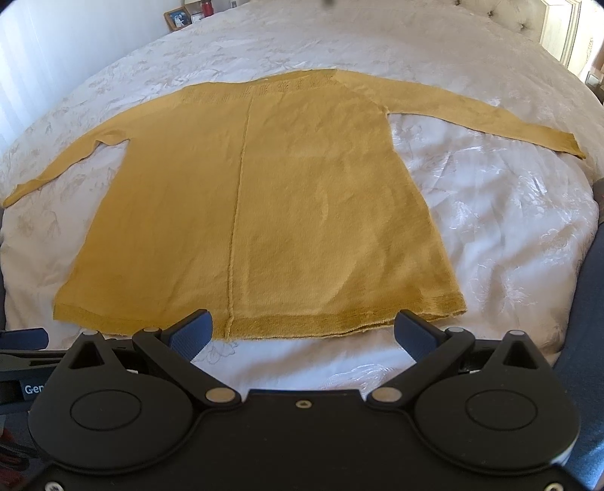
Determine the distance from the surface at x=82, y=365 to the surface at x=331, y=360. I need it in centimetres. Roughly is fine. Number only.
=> 17
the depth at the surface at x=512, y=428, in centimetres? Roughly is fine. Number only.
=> 4
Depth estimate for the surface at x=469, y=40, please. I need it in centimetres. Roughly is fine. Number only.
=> 58
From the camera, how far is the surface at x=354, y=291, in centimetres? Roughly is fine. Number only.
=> 23
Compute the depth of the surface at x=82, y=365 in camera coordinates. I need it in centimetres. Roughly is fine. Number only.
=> 6
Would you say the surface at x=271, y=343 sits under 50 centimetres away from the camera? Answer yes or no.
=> yes
